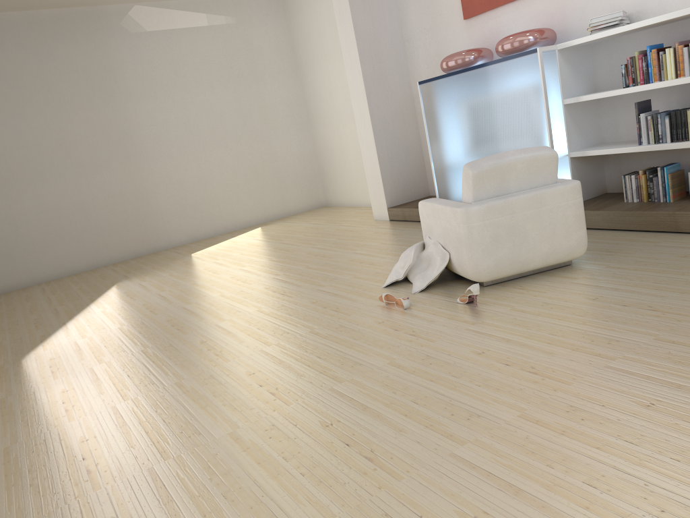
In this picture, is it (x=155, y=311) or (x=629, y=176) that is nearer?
(x=629, y=176)

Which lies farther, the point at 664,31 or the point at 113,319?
the point at 113,319

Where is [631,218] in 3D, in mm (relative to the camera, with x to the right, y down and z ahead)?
(2248, -315, 4695)

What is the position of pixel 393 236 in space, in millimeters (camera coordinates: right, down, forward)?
(533, -246, 6517)

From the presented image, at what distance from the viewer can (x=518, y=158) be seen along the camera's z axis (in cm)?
393

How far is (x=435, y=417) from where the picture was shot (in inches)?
97.1

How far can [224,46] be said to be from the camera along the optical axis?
9392mm

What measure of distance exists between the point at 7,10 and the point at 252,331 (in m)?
6.46

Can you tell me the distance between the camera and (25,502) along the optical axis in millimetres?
2458

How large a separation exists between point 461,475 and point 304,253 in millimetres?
4663

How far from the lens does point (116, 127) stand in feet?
28.5

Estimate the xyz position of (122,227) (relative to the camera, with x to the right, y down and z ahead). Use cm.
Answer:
(-329, -46, 883)

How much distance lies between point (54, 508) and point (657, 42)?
206 inches

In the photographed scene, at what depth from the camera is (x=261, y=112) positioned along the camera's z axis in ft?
32.1

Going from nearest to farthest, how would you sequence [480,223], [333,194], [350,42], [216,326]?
[480,223] < [216,326] < [350,42] < [333,194]

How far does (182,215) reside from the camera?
9.27 meters

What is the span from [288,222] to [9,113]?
161 inches

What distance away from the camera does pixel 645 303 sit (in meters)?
3.21

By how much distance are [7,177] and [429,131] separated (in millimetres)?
5676

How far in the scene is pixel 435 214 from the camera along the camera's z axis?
14.2ft

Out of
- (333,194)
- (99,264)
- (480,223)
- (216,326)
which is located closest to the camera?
(480,223)

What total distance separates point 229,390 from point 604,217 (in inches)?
134
